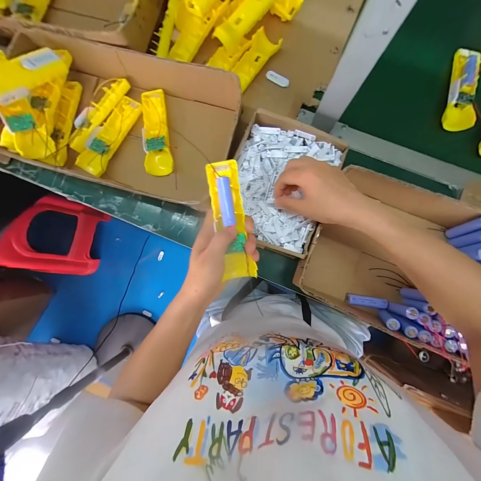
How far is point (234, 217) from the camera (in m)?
0.28
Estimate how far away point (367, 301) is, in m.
0.38
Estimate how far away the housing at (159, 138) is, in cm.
40.8
